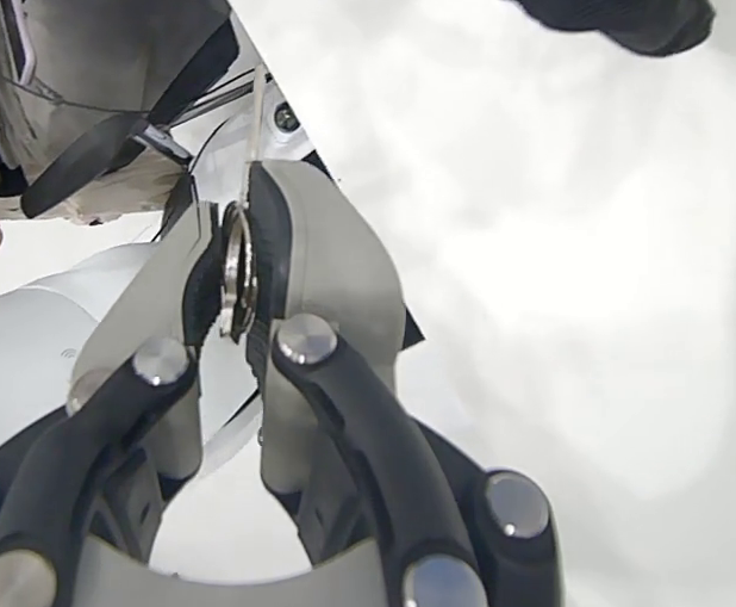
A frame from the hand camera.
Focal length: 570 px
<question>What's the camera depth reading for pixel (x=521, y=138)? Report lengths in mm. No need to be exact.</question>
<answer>387 mm</answer>
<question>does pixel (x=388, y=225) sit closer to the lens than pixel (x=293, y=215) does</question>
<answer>No</answer>
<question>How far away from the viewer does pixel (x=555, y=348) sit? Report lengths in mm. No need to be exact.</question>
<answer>429 mm</answer>
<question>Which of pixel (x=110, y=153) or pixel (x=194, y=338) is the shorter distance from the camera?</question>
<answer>Pixel (x=194, y=338)</answer>
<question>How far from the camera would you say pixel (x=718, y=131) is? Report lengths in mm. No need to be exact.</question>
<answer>333 mm</answer>
